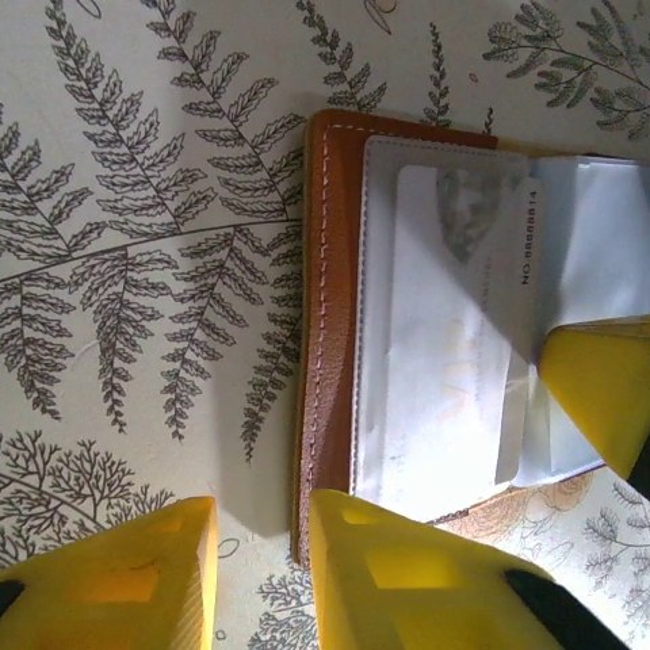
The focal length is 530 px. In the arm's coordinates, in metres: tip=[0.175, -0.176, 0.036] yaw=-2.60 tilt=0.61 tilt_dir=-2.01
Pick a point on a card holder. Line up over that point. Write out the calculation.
Card holder: at (337, 134)
Spot straight below the gripper: (207, 472)
Gap right in the picture ~ 0.027 m
Gap up in the picture ~ 0.070 m
Picture right, in the arm's axes = (cos(yaw), sin(yaw)) = (cos(-2.60), sin(-2.60)) = (-0.857, -0.516)
Picture up, in the arm's axes = (-sin(yaw), cos(yaw)) = (0.516, -0.857)
Move = gap right * picture right + gap up * picture up = 0.027 * (-0.857, -0.516) + 0.070 * (0.516, -0.857) = (0.013, -0.074) m
Goal = tip + move = (0.175, -0.176) + (0.013, -0.074) = (0.188, -0.250) m
Distance to move = sqrt(0.013**2 + (-0.074)**2) = 0.075 m
Already lined up (within 0.02 m)? 0.075 >= 0.02, so no
